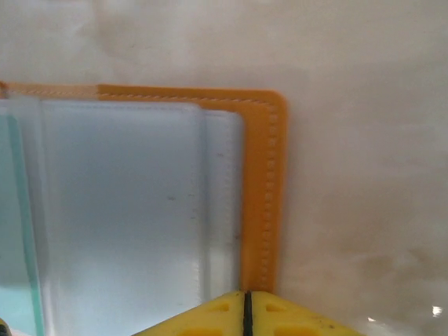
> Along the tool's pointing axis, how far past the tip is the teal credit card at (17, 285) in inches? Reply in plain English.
Approx. 1.1 inches.
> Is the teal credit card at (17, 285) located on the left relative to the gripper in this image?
Yes
